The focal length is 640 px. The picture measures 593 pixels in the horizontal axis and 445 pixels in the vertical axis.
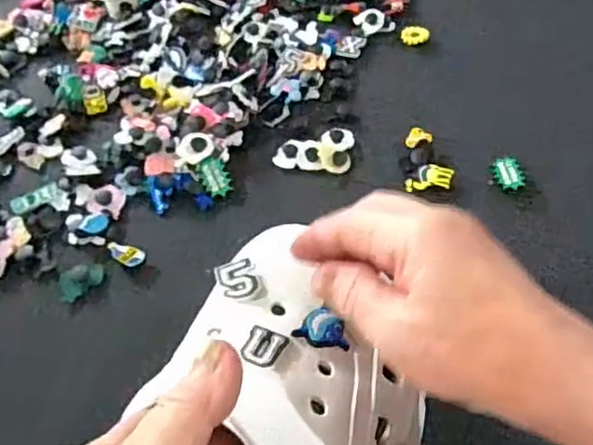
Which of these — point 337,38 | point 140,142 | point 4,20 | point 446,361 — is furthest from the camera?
point 4,20

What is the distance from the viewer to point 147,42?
0.59 metres

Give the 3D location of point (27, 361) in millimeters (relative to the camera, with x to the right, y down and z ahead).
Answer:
(-152, 81, 411)

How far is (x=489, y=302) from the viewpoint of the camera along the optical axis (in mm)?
212

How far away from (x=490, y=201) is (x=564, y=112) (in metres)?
0.11

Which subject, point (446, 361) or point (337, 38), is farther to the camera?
point (337, 38)

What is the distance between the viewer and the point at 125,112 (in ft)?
1.80

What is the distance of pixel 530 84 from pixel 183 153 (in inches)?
11.04

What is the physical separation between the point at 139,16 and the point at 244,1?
0.10m

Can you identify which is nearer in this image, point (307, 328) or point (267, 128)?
point (307, 328)

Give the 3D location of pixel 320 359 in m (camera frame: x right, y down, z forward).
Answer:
(0.013, 0.062, 0.294)

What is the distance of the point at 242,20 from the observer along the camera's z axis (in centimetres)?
59.7

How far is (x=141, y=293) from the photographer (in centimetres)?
43.4

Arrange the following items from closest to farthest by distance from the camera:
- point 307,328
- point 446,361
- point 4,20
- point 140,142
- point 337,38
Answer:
point 446,361, point 307,328, point 140,142, point 337,38, point 4,20

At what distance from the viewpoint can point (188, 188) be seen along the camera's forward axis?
478 millimetres

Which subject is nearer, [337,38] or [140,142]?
[140,142]

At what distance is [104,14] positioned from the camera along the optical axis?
2.043 ft

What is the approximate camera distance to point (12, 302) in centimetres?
44.5

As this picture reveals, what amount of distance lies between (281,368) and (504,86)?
0.34 metres

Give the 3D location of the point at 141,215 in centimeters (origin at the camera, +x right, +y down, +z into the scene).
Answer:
(-10.3, -0.5, 47.4)

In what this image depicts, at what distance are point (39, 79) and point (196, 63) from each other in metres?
0.13

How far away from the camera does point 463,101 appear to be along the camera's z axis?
1.637ft
